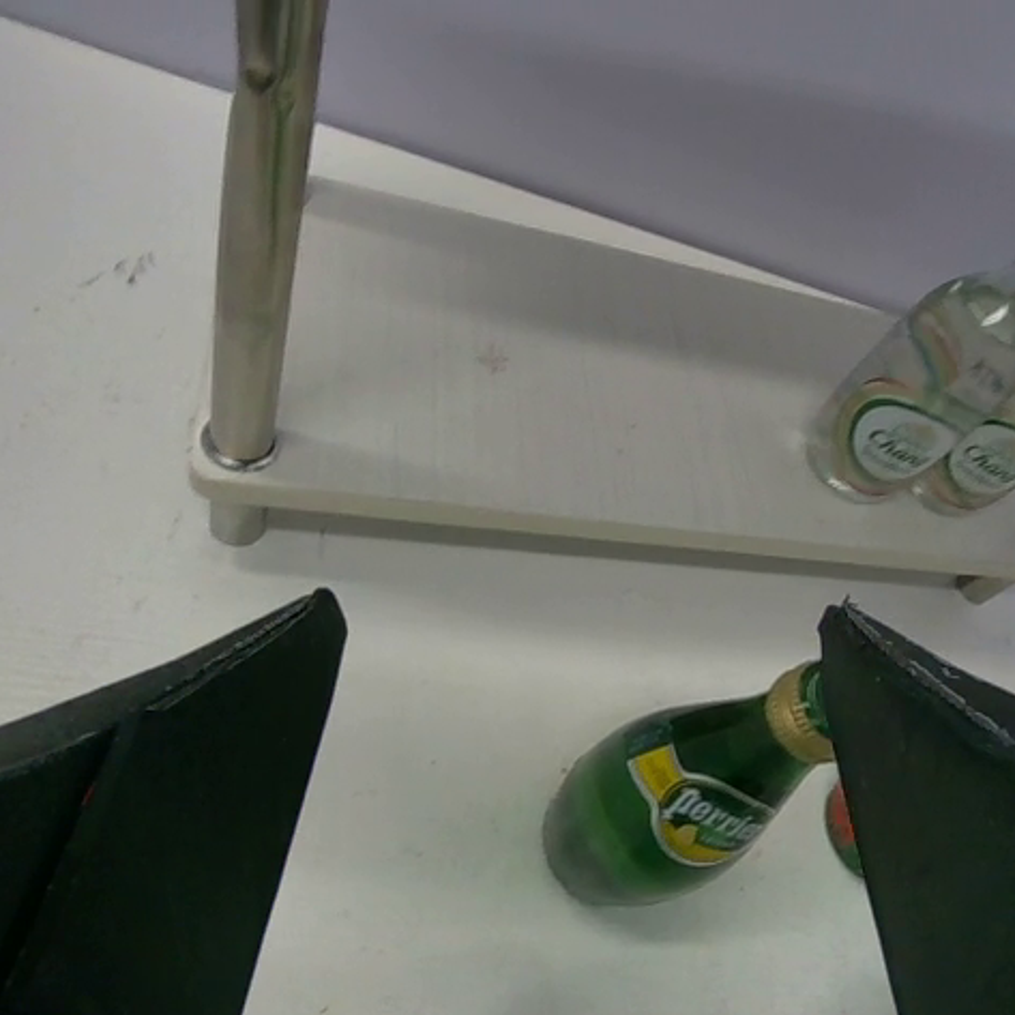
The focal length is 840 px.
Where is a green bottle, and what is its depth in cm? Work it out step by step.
Pixel: (672, 795)
Opposite edges: (664, 710), (719, 875)
Span in the image = sqrt((719 - 664)^2 + (875 - 710)^2) = 174 px
True span: about 6.1 cm
Depth = focal length * true span / span in the image = 840 * 6.1 / 174 = 29.4 cm
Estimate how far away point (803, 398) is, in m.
0.502
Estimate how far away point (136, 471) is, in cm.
39.1
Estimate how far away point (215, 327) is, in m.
0.289
